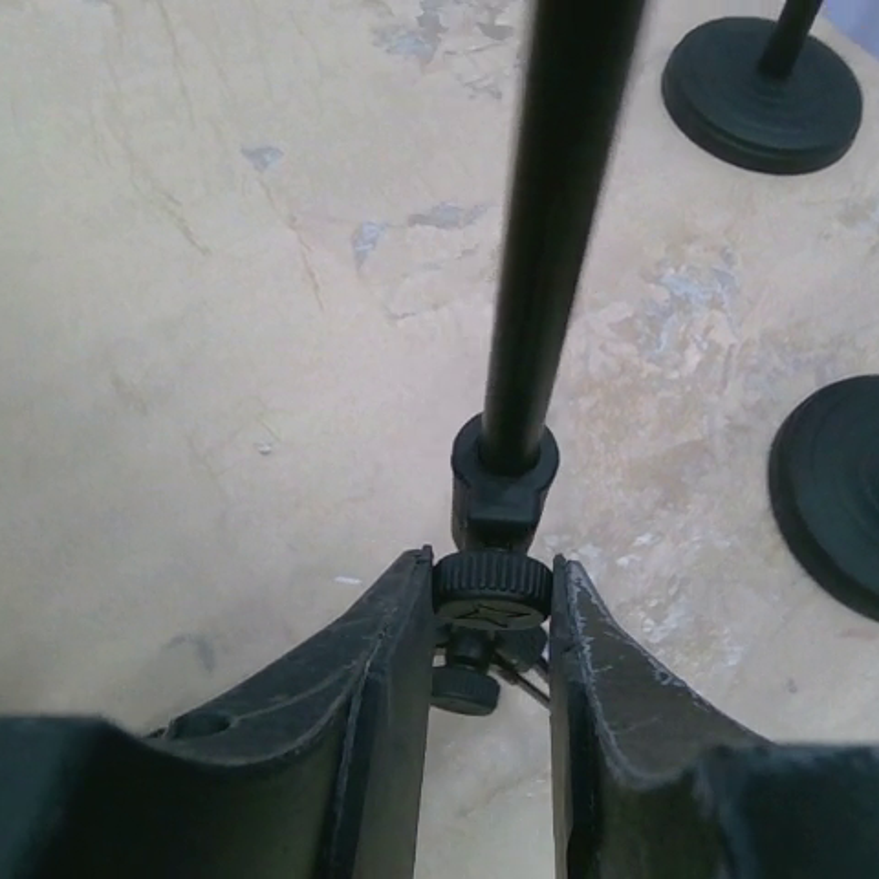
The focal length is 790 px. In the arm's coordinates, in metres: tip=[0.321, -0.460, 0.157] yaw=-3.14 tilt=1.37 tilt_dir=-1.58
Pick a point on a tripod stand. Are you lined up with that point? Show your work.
Tripod stand: pixel (546, 220)
Going straight down, the gripper lands at: (493, 575)
Error right in the image ≈ 0.002 m
Error up in the image ≈ 0.010 m
Image right, in the arm's axes = (cos(yaw), sin(yaw)) = (cos(-3.14), sin(-3.14)) = (-1.000, -0.002)
Image up, in the arm's axes = (-sin(yaw), cos(yaw)) = (0.002, -1.000)
Move = error right × image right + error up × image up = 0.002 × (-1.000, -0.002) + 0.010 × (0.002, -1.000) = (-0.002, -0.010) m
Goal = tip + move = (0.321, -0.460) + (-0.002, -0.010) = (0.319, -0.470) m
Distance to move = √((-0.002)² + (-0.010)²) = 0.010 m
Lined up (within 0.02 m)? 0.010 < 0.02, so yes
